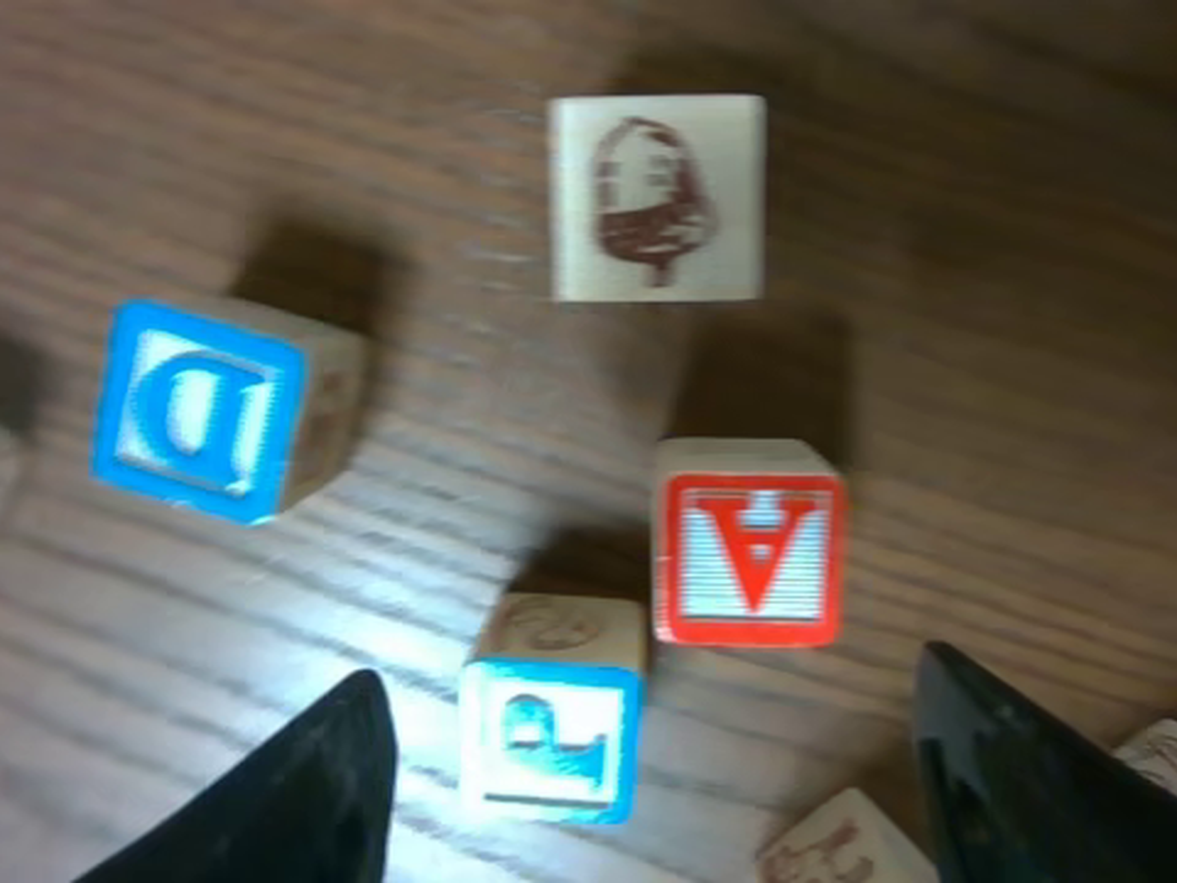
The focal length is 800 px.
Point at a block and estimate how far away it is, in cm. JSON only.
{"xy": [655, 158], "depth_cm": 11.6}
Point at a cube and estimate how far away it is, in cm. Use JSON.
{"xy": [231, 376], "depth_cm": 12.4}
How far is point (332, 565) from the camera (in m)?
0.161
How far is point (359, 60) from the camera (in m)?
0.143
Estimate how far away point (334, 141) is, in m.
0.146
